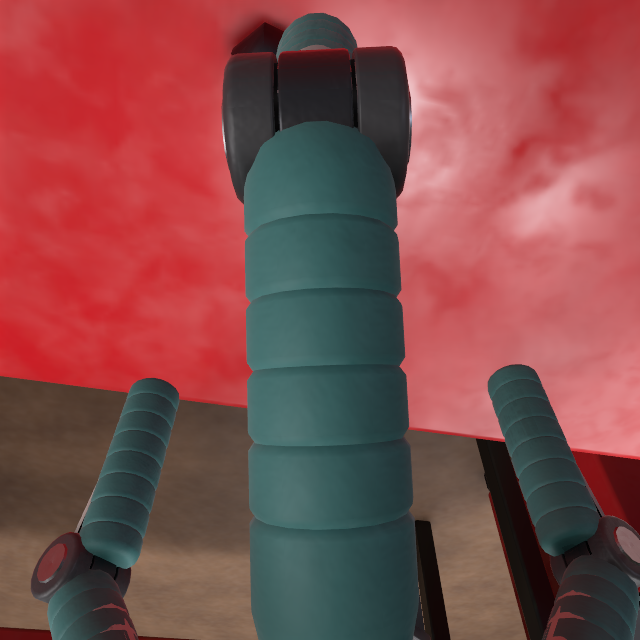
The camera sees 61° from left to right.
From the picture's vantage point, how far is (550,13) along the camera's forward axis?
9.04 inches

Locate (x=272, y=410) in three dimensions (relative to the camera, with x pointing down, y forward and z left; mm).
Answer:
(7, 42, 4)

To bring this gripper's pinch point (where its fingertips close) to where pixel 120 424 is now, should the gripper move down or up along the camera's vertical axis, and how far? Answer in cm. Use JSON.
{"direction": "down", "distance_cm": 3.0}

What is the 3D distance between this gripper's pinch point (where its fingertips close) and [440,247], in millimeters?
192

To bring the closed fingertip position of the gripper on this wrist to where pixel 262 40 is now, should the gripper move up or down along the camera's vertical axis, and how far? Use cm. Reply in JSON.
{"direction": "up", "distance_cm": 11.2}

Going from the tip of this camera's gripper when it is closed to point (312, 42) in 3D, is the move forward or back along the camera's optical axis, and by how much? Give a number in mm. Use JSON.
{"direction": "back", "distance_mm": 59}

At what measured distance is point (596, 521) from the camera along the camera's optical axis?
11.3 cm

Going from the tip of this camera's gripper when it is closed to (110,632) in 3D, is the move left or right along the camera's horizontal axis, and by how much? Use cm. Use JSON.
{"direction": "left", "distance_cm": 4.0}

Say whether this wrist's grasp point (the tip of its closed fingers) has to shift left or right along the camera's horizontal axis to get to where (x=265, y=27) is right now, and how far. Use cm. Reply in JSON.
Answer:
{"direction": "left", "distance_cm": 2.5}

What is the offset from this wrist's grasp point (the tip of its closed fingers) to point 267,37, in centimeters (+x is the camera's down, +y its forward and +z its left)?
(-11.4, 9.1, 2.4)

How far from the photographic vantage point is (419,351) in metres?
0.36

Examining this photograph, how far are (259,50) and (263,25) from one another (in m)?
0.01

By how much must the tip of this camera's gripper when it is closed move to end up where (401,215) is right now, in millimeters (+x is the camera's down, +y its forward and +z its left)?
(-54, 162, -42)

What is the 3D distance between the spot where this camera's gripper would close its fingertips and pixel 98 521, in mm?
71

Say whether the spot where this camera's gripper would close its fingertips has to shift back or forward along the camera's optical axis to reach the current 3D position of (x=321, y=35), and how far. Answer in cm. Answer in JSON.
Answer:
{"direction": "back", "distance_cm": 5.6}

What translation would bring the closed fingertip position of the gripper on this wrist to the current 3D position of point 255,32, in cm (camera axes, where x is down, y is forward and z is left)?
(-11.8, 9.5, 2.9)

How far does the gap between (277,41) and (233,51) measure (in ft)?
0.07

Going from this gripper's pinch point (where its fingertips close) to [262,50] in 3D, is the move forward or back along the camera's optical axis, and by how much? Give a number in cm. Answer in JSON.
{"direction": "forward", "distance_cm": 8.8}

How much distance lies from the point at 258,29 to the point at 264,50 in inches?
0.58

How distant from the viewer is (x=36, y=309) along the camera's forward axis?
33.7cm
